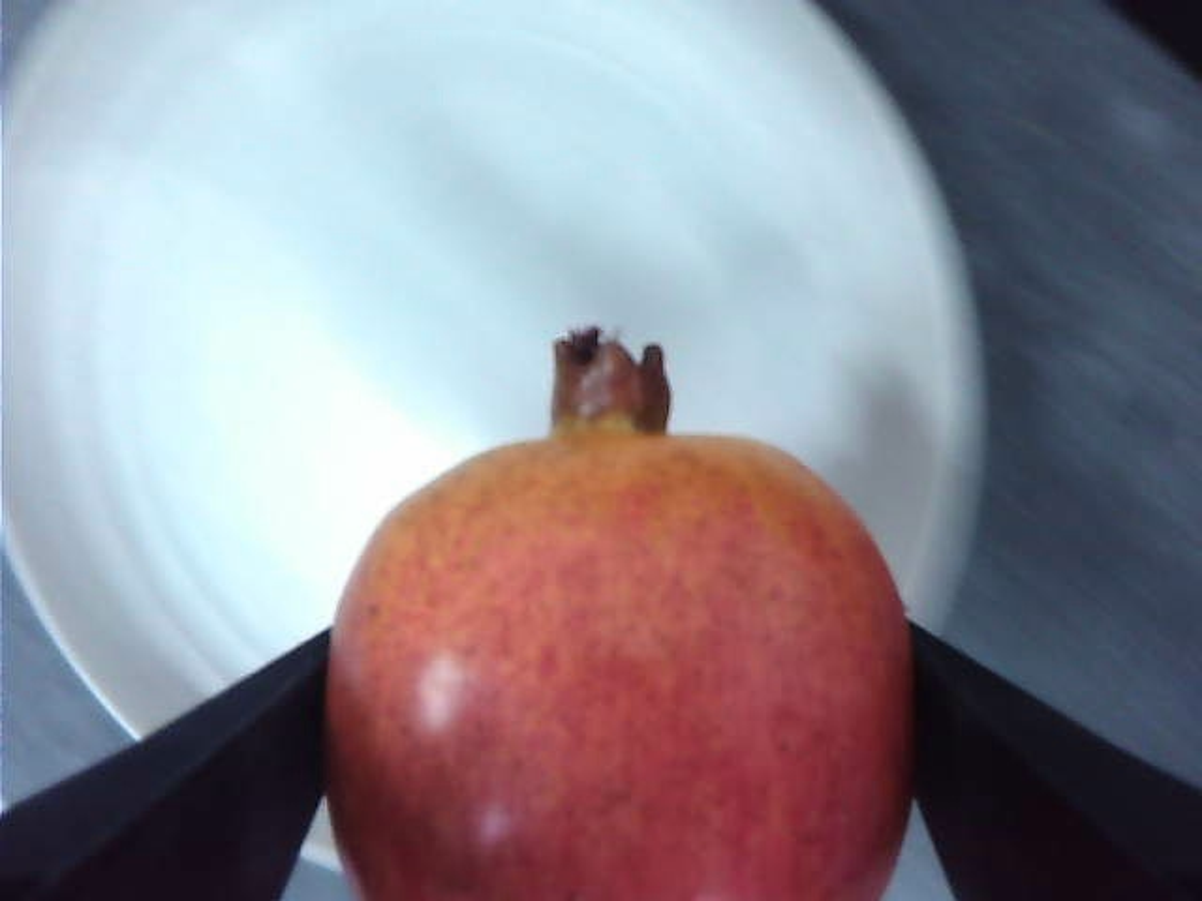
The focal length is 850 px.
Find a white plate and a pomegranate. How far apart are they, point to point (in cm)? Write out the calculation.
White plate: at (307, 239), depth ~ 18.6 cm
Pomegranate: at (620, 652), depth ~ 8.6 cm
Gap across the image ~ 9.5 cm
Depth gap = 18.6 - 8.6 = 10.0 cm
Distance = sqrt(gap across the image**2 + depth gap**2) = sqrt(9.5**2 + 10.0**2) = 13.8 cm
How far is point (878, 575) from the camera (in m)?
0.106
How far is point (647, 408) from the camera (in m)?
0.107
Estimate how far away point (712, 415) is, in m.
0.182
